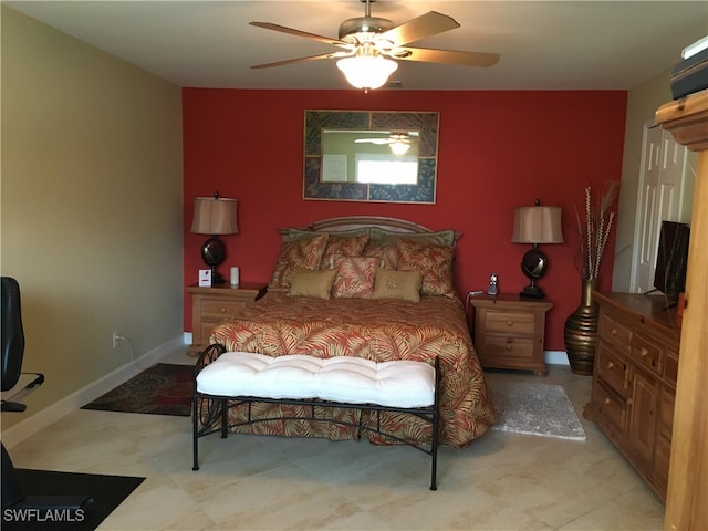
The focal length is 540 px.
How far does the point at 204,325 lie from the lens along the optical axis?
486cm

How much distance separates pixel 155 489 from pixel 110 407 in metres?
1.23

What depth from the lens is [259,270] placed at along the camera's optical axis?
5.24 meters

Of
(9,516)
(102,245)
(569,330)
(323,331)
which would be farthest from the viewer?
(569,330)

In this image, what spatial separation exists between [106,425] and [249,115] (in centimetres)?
299

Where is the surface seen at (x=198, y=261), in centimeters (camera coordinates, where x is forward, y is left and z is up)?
(527, 151, 4)

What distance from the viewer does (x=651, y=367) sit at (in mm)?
2691

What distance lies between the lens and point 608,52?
3.52 meters

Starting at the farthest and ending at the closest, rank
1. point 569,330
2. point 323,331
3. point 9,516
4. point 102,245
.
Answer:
point 569,330
point 102,245
point 323,331
point 9,516

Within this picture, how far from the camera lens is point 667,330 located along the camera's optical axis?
2.50 meters

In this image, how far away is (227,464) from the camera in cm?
291

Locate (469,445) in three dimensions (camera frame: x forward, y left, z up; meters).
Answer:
(3.17, -0.68, -1.05)

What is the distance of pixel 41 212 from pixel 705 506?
138 inches

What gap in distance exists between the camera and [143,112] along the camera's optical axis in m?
4.40

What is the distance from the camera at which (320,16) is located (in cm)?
299

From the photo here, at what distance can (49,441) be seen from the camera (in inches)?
122

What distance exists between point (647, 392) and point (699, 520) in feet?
7.32

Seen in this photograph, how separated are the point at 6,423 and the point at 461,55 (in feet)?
10.3

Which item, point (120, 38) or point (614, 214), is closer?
point (120, 38)

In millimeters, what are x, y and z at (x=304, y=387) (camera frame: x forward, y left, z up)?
(2707, 246, -610)

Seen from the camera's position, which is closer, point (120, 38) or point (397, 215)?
point (120, 38)

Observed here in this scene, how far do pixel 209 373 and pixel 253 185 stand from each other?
274 cm

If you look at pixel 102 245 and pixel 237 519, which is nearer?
pixel 237 519
